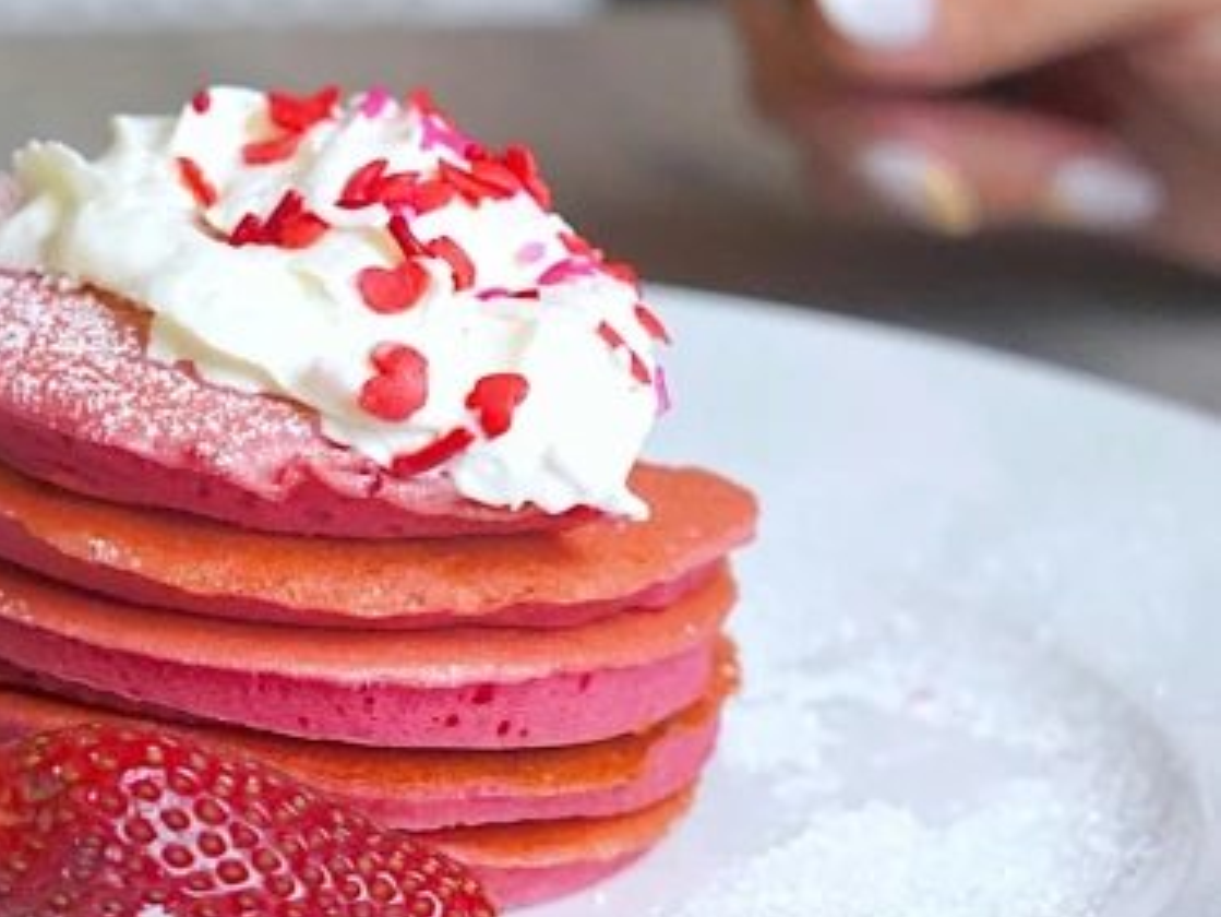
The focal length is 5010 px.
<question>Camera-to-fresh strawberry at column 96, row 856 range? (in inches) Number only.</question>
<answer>16.9</answer>
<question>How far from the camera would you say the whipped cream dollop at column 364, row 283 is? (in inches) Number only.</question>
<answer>19.5</answer>
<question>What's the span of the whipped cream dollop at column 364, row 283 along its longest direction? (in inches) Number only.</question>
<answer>2.7</answer>
